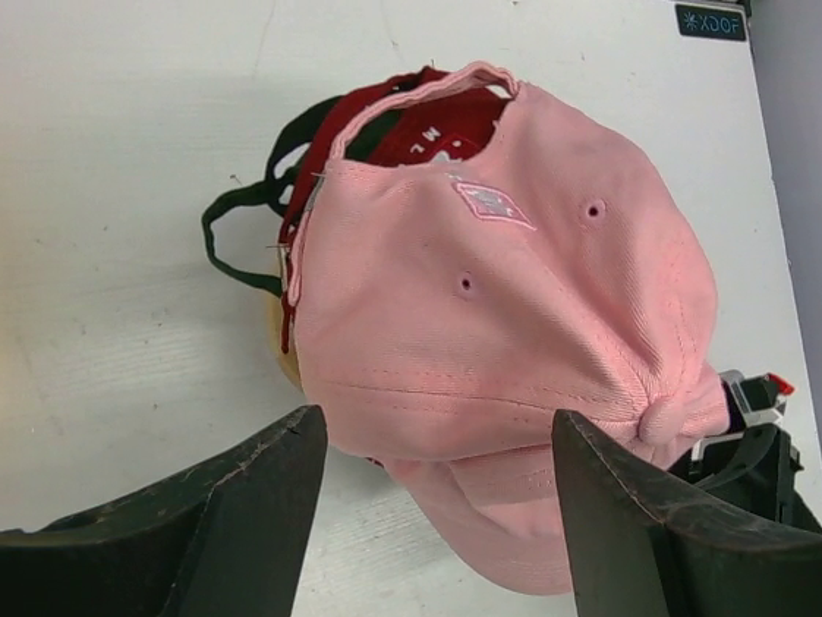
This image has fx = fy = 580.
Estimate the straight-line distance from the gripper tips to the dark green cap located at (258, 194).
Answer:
15.8 centimeters
